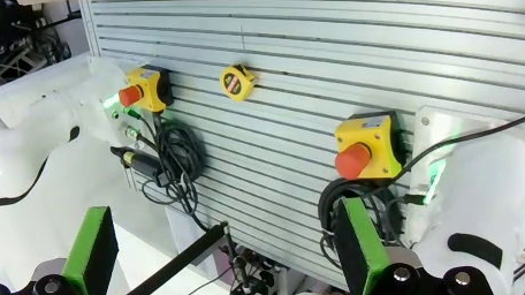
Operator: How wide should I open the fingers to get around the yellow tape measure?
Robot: approx. 6.1 cm
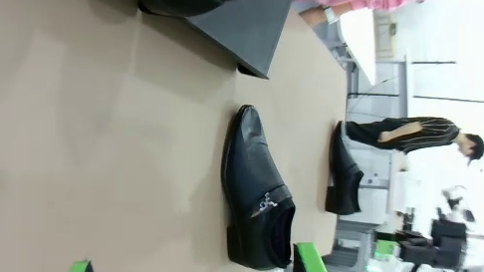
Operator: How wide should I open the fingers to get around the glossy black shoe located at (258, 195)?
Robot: approx. 9.7 cm
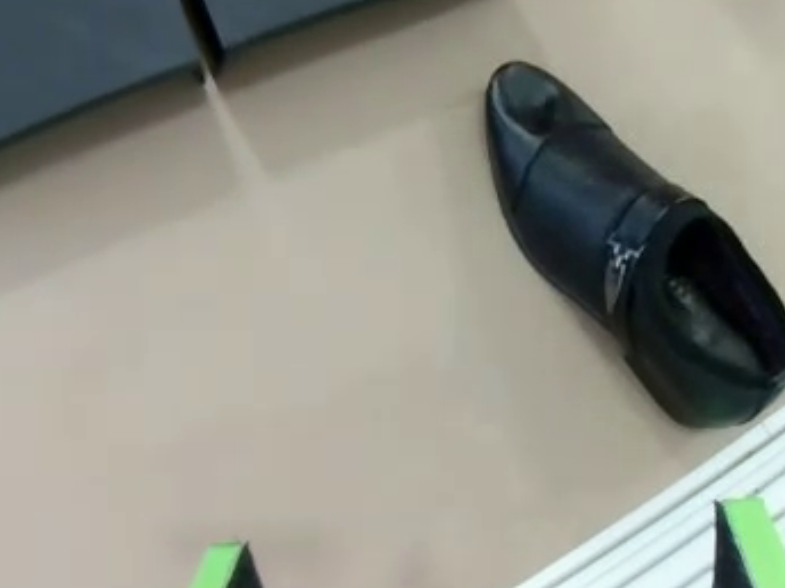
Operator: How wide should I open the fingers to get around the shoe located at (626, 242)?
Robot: approx. 9.6 cm
